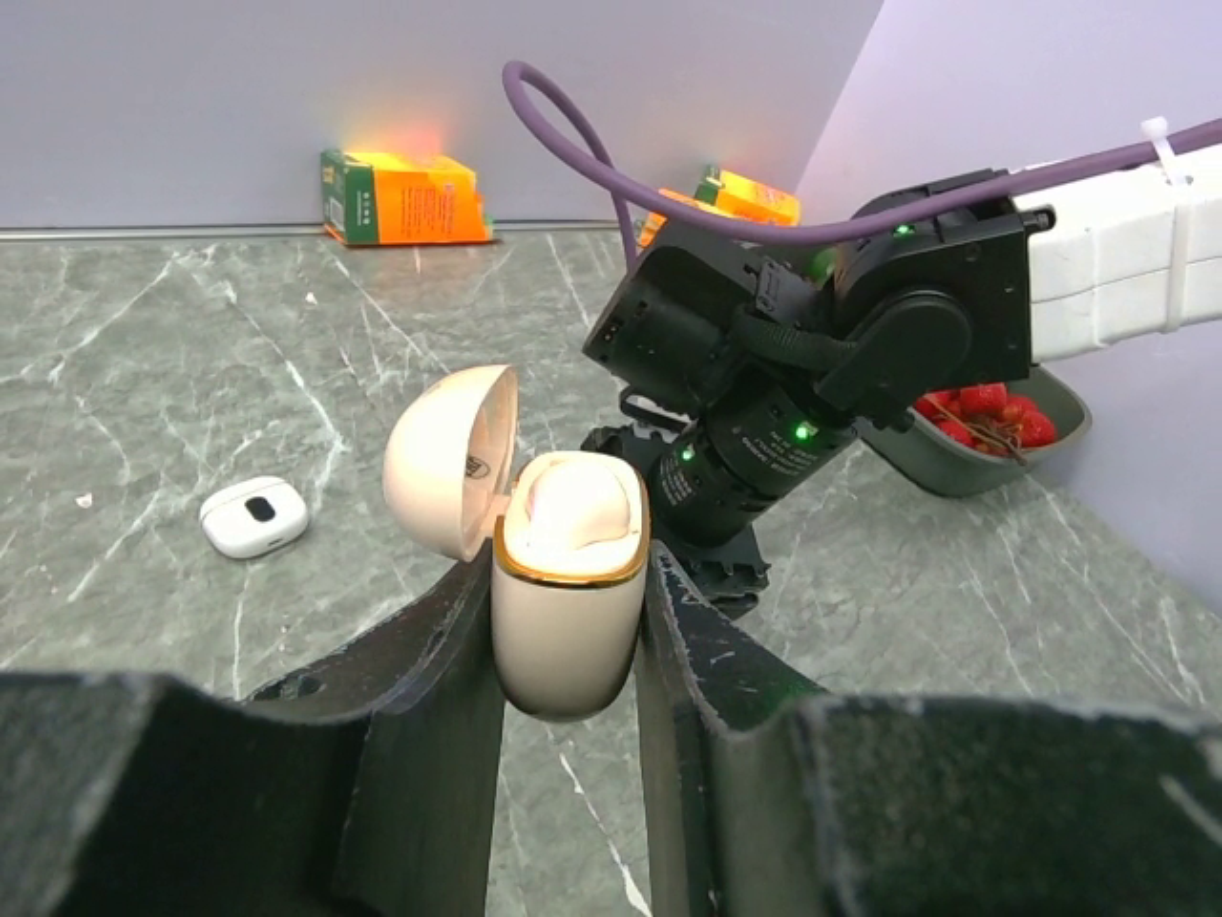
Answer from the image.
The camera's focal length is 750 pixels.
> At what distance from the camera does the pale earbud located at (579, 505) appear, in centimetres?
~10.5 centimetres.
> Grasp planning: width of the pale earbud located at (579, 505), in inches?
~0.6 inches.
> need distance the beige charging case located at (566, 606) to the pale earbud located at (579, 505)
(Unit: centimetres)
~1.5 centimetres.
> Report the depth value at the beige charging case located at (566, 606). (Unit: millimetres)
~98 millimetres.
